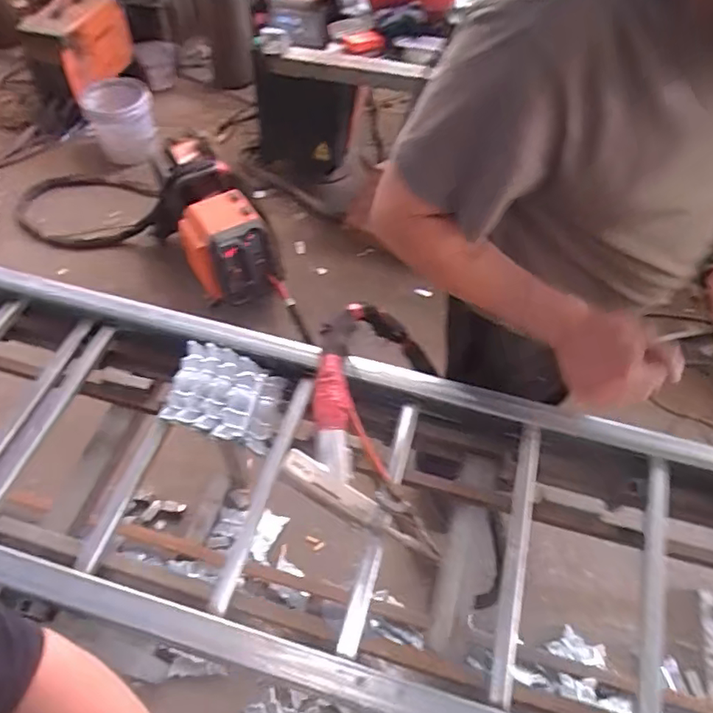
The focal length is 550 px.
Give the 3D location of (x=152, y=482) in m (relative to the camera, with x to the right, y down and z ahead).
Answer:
(-0.616, 0.380, 1.662)

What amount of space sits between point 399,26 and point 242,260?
999 millimetres

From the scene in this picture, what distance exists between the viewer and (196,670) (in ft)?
4.49

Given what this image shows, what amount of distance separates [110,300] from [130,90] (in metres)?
2.02

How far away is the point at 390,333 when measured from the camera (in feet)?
3.32

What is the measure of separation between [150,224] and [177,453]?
1.02 m

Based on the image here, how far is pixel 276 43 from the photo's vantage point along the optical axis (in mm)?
1768

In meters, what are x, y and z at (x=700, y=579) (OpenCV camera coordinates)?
(0.974, 0.630, 1.552)

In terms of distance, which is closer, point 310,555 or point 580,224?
point 580,224

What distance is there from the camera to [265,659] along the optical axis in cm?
63.3

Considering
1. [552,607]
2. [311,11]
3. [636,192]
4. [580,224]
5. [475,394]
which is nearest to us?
[636,192]

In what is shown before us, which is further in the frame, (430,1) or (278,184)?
(278,184)

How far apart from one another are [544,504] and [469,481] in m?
0.12

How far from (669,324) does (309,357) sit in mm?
1972

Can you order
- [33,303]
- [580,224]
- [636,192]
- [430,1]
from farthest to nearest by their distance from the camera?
[430,1] → [33,303] → [580,224] → [636,192]

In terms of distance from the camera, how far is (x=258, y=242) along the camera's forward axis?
6.125 feet

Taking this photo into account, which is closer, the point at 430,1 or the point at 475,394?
the point at 475,394

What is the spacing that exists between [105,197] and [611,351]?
2576 mm

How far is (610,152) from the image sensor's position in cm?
56.1

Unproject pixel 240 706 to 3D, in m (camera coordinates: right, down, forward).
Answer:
(-0.282, 0.850, 1.333)

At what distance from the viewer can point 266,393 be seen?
0.87m

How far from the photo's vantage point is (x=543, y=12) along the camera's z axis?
0.46m

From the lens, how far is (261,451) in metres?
0.82
